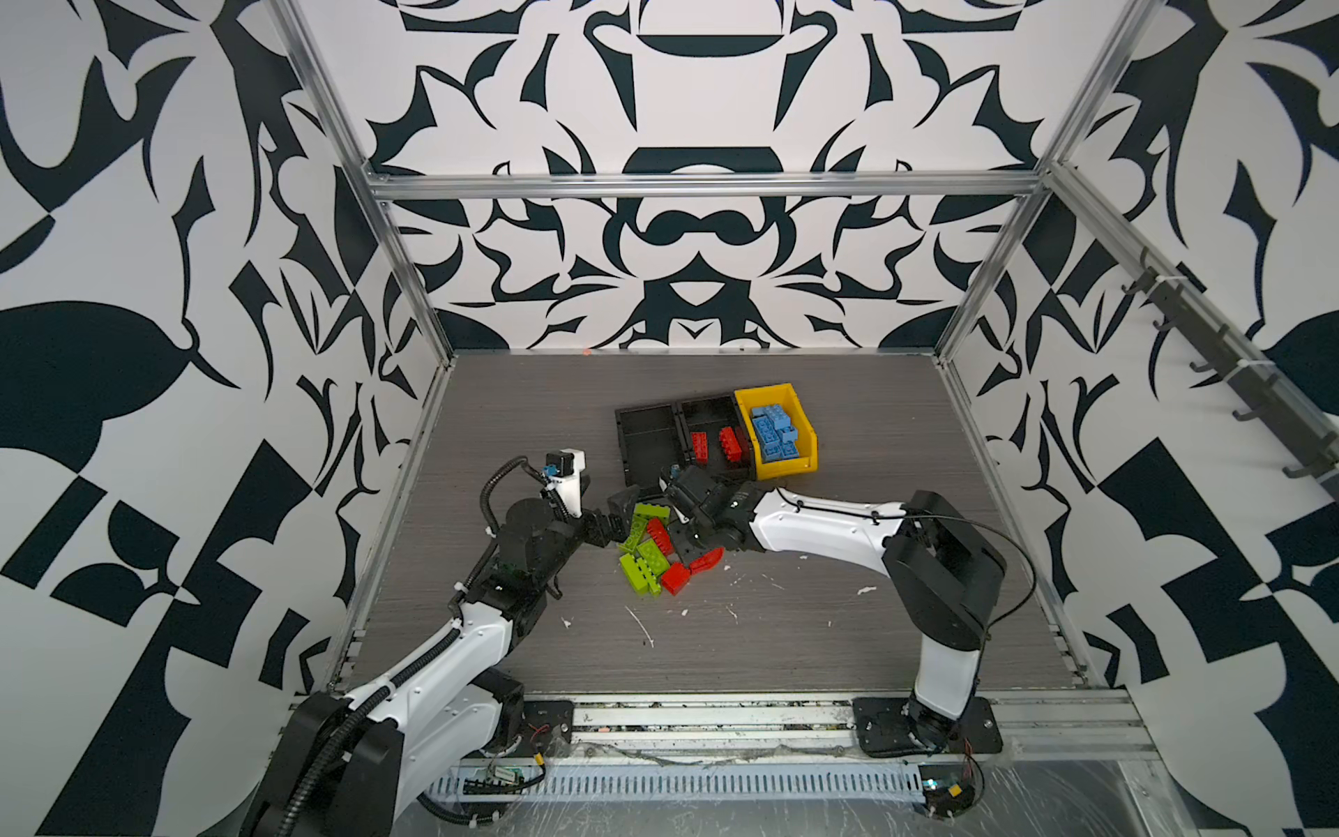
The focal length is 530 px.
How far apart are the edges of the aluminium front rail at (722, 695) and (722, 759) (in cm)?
8.0
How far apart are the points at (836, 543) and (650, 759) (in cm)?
43.5
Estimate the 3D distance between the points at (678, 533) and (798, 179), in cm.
67.1
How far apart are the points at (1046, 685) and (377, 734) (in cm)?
89.9
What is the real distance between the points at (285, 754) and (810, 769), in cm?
62.6
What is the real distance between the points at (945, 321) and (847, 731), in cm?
89.9
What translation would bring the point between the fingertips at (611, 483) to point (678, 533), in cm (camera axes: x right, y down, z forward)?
10.5, 7.5, -1.8
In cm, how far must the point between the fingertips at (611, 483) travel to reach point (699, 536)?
16.6
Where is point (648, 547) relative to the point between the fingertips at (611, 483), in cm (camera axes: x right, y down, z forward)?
5.4, 12.6, 9.6
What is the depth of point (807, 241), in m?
1.079
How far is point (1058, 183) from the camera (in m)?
0.899
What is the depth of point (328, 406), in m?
0.873
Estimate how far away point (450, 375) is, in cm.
123.9
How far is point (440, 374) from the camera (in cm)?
126.9
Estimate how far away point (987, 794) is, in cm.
70.8
